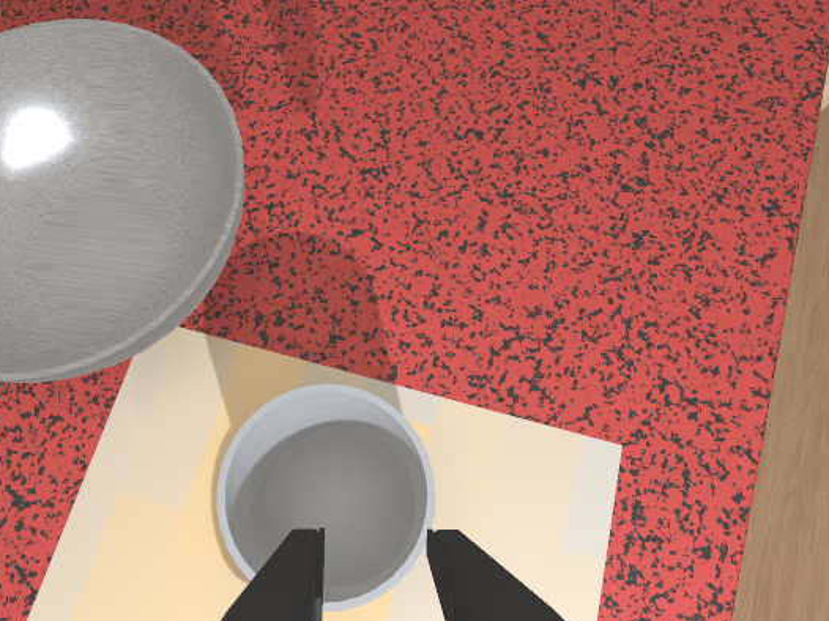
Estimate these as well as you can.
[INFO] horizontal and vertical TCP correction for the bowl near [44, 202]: 18.1 cm to the left; 9.0 cm up
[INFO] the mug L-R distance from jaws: 1.2 cm to the left
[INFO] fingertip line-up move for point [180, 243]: 9.8 cm to the left; 6.6 cm up
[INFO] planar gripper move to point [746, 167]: 22.7 cm to the right; 10.9 cm up
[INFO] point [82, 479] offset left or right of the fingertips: 14.0 cm to the left
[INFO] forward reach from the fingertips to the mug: 17.3 cm
